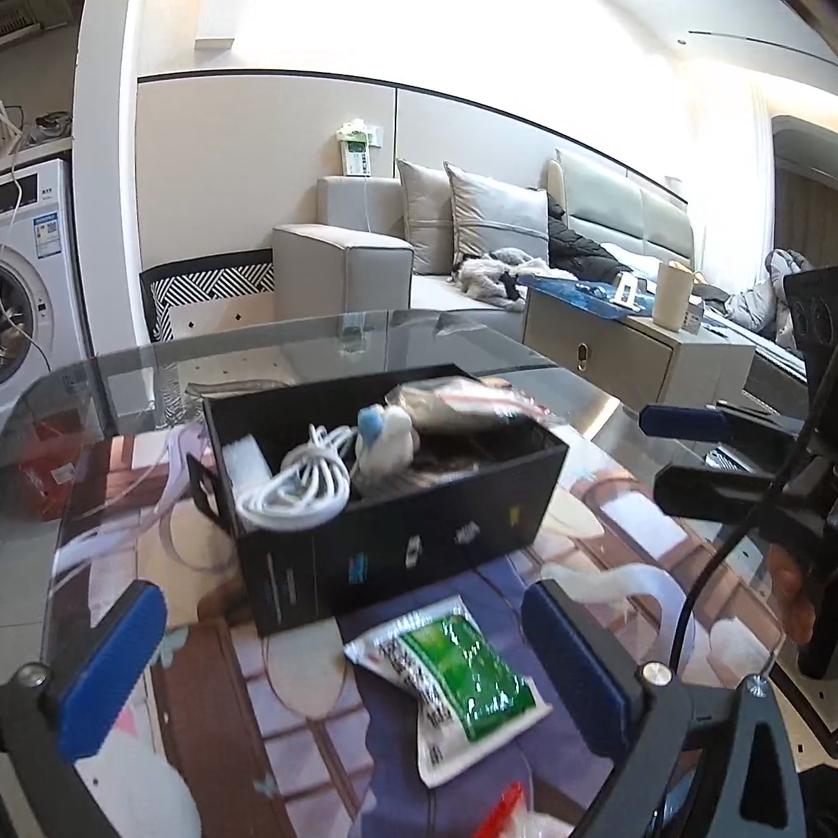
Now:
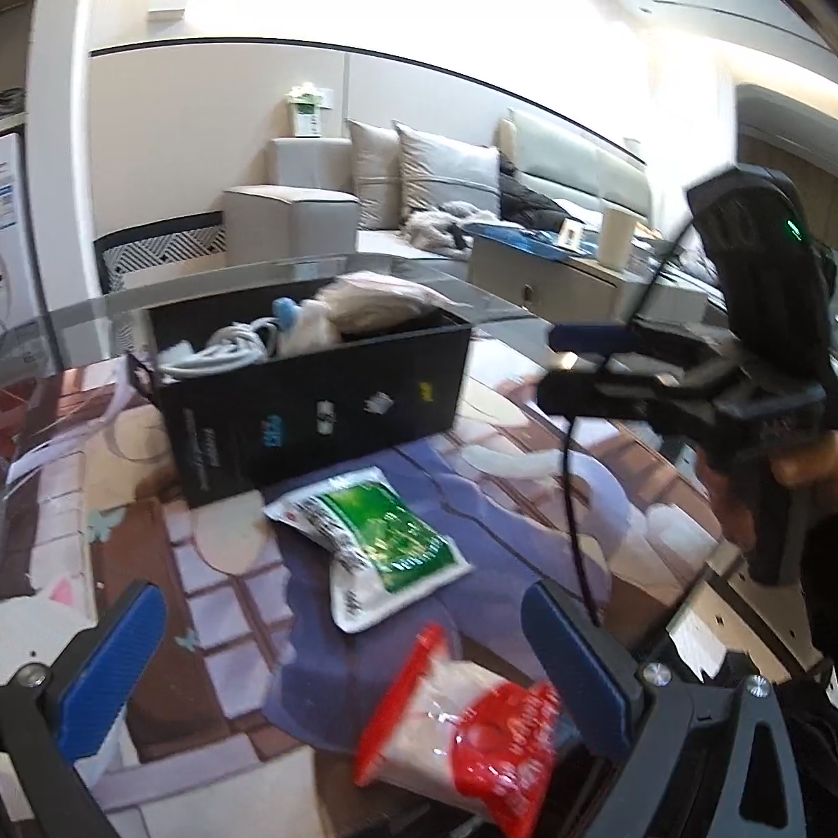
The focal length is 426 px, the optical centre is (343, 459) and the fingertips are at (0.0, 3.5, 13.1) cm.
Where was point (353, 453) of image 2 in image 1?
[434, 577]
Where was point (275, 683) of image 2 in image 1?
[355, 830]
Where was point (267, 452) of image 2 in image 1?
[349, 586]
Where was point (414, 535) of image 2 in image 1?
[496, 678]
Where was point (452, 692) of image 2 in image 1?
out of view
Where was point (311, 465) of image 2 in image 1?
[391, 590]
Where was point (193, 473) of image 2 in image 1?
[270, 609]
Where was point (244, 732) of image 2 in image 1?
out of view
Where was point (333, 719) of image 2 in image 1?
out of view
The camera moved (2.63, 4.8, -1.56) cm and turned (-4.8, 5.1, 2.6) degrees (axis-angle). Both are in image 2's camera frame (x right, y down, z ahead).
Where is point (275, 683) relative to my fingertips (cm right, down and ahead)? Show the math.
In image 1: (355, 830)
Lens distortion: too large to triangulate
Depth ≈ 14.6 cm
Right of the camera ≈ -2.6 cm
Down from the camera ≈ 8.6 cm
From the fingertips = (right, down, depth) - fingertips = (-2.6, 8.6, 14.6) - (0.0, 3.5, 13.1) = (-2.6, 5.1, 1.5) cm
Would closing now pinch that exact spot? no
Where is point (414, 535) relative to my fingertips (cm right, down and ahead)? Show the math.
In image 1: (496, 678)
Lens distortion: too large to triangulate
Depth ≈ 19.6 cm
Right of the camera = (x - centre x) · depth / focal length = (414 - 343) · 19.6 / 426 = 3.3 cm
Down from the camera = (y - centre y) · depth / focal length = (535 - 459) · 19.6 / 426 = 3.5 cm
From the fingertips = (right, down, depth) - fingertips = (3.3, 3.5, 19.6) - (0.0, 3.5, 13.1) = (3.3, 0.0, 6.5) cm
Would closing now pinch that exact spot? no
